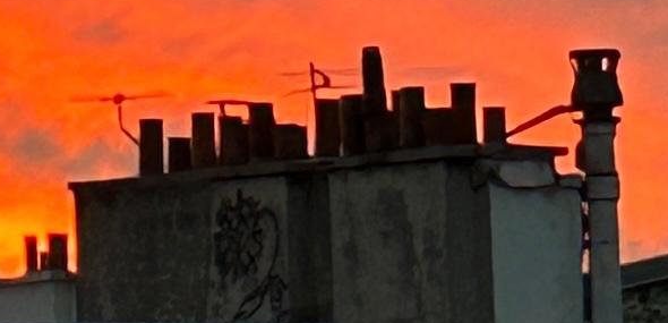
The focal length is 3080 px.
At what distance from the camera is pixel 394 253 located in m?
19.2

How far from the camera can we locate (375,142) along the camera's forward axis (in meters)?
19.5

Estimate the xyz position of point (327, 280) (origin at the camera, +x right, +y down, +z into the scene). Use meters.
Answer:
(-0.04, 0.77, 19.87)

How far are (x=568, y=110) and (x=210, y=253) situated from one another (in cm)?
271

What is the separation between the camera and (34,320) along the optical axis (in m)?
34.5

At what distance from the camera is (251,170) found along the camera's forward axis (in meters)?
20.2

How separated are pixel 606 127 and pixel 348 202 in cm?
173

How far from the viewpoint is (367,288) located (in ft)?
63.6

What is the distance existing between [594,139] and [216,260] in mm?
2731

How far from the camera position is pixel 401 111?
19.3 m

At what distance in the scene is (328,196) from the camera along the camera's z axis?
1975 centimetres

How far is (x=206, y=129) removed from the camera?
68.2 ft

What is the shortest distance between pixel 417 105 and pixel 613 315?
5.99ft

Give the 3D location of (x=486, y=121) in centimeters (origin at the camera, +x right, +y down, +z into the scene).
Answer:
(98, -26, 1991)

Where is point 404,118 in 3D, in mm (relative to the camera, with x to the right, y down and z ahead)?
(444, -270, 19323)

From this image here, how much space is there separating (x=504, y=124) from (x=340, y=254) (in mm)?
1391

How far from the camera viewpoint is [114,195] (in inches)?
844

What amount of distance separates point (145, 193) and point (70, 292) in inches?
544
